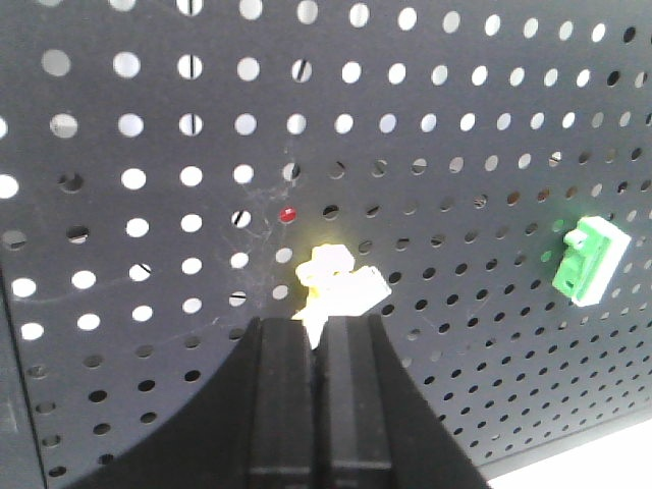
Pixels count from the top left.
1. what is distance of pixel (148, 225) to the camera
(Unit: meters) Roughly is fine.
0.16 m
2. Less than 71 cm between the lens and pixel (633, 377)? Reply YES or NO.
YES
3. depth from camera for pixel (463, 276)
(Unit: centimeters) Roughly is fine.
22 cm
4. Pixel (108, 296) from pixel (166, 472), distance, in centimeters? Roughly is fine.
11 cm
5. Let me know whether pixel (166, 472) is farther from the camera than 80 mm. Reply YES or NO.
NO
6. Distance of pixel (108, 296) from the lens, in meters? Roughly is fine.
0.16 m
